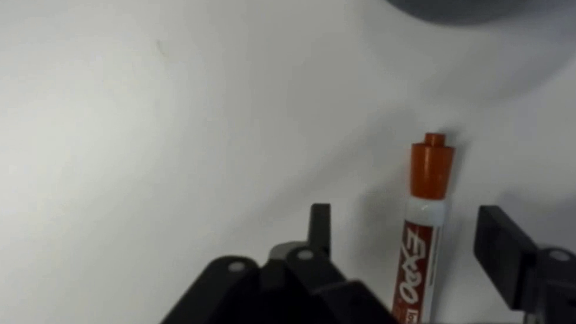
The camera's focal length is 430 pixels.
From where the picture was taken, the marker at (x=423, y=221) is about 19 cm away.
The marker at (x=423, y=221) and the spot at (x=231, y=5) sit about 13 cm from each other.
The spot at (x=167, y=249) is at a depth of 21 cm.
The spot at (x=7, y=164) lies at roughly 21 cm from the camera.
